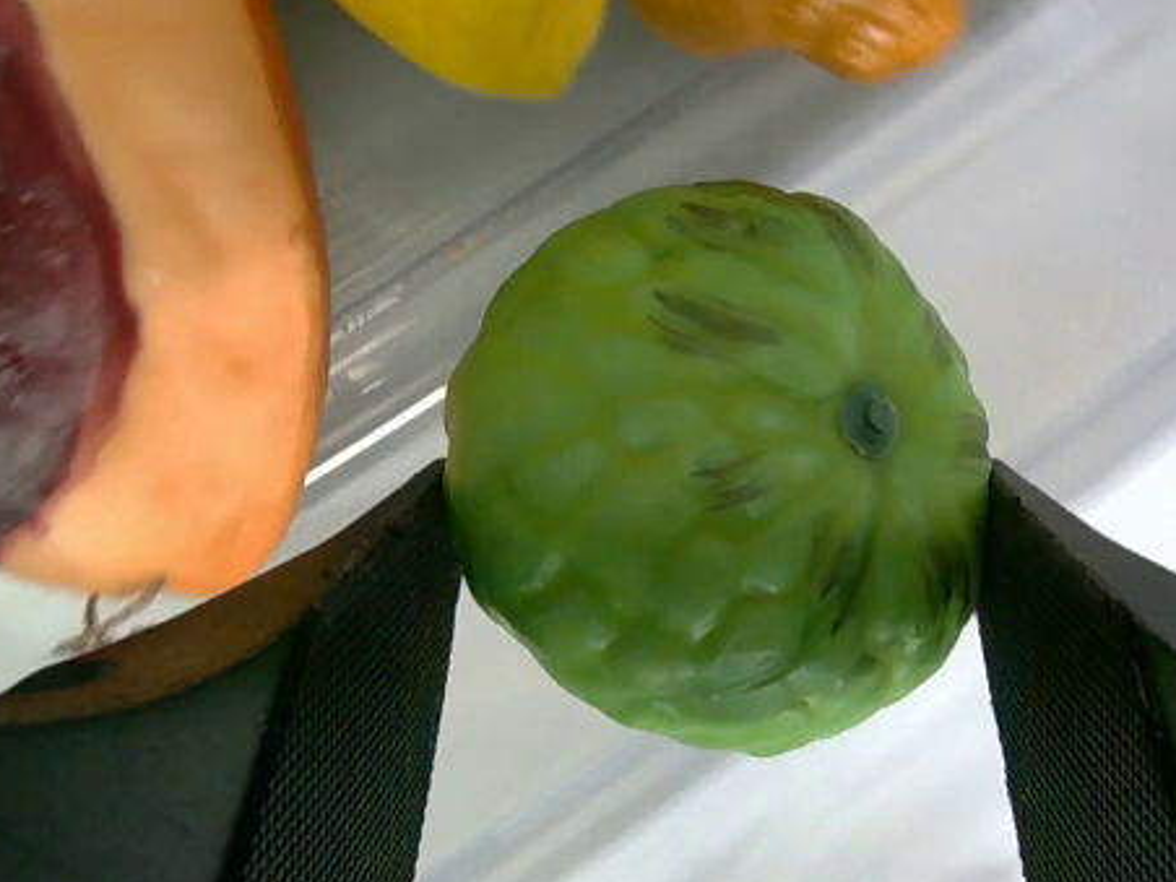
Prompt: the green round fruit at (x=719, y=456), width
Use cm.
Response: 6.9

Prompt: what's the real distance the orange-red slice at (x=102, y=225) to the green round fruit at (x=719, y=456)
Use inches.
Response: 4.1

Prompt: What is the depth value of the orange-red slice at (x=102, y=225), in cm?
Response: 15.0

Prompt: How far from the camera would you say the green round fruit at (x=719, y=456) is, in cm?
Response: 11.3

